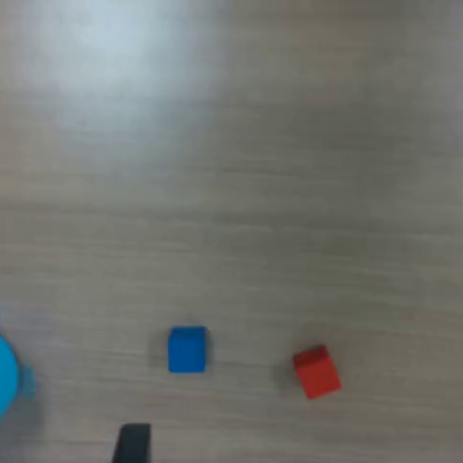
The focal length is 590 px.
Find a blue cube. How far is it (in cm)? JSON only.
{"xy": [186, 340], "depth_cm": 41.0}
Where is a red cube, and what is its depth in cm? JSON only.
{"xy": [315, 368], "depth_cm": 40.8}
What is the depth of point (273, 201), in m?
0.42
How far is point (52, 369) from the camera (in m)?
0.45
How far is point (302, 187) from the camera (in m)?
0.41
